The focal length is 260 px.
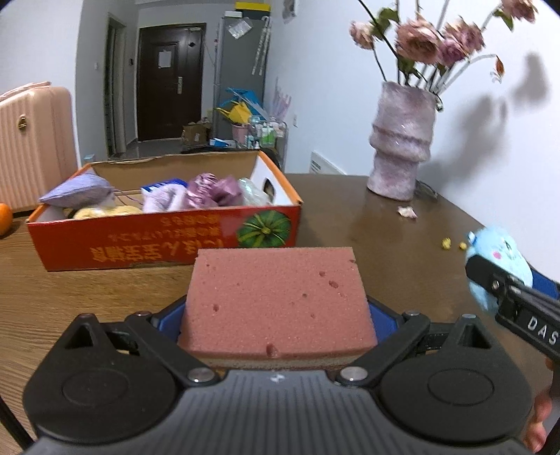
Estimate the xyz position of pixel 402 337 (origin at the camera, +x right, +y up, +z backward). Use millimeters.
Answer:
(42, -35, -77)

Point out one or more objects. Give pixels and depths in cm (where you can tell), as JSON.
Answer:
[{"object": "orange cardboard box", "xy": [161, 242], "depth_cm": 25.7}, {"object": "pink sponge", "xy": [277, 298], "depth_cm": 12.5}, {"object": "orange fruit", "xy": [4, 219]}, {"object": "plush toy", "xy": [504, 259]}]

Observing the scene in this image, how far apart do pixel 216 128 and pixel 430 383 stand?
3149 millimetres

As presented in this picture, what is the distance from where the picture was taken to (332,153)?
126.5cm

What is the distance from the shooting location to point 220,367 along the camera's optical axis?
101 mm

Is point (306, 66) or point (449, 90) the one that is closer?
point (449, 90)

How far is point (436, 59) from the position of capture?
0.855 feet

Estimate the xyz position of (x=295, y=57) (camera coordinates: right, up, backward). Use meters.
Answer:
(0.123, 1.333, -1.645)

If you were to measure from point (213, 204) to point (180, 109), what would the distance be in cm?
461.6

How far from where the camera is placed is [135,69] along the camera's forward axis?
333.5 centimetres

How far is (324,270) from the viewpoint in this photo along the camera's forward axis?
5.60 inches

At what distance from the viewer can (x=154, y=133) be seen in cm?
408.5

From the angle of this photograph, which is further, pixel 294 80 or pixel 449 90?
pixel 294 80

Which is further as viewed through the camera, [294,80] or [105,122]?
[105,122]

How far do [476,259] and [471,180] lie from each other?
20.13 inches

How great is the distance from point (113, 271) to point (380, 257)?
1.110ft

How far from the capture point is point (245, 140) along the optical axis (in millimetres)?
2397

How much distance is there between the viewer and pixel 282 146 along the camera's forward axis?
2.012 metres
